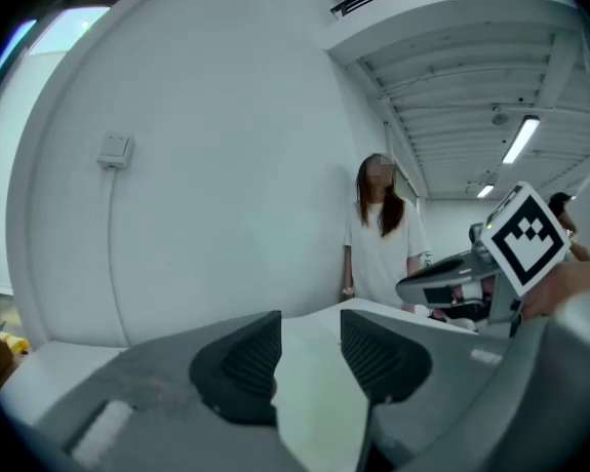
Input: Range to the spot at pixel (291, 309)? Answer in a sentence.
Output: Its depth is about 66 cm.
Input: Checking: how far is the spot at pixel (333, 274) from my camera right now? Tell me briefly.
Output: 85 cm or so.
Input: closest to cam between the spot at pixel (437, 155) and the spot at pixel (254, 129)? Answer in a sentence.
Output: The closer one is the spot at pixel (254, 129).
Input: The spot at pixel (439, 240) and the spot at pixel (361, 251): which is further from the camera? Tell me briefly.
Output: The spot at pixel (439, 240), by depth.
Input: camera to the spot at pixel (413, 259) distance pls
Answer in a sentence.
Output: I'd estimate 60 cm.
